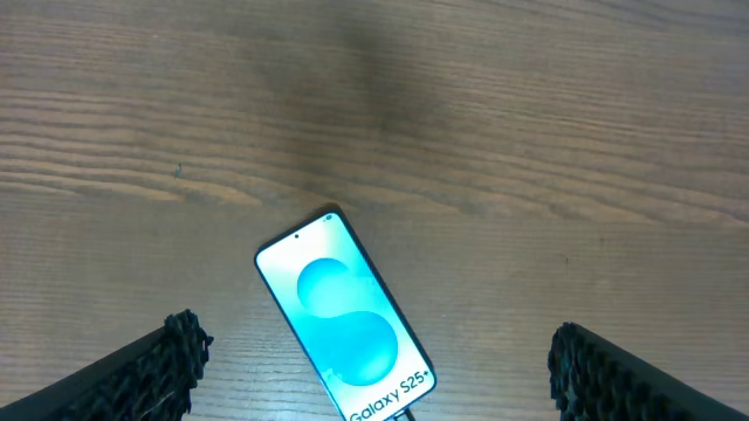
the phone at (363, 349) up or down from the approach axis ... down
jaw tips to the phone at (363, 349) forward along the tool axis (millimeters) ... 138
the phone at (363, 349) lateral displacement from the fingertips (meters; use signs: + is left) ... 0.010
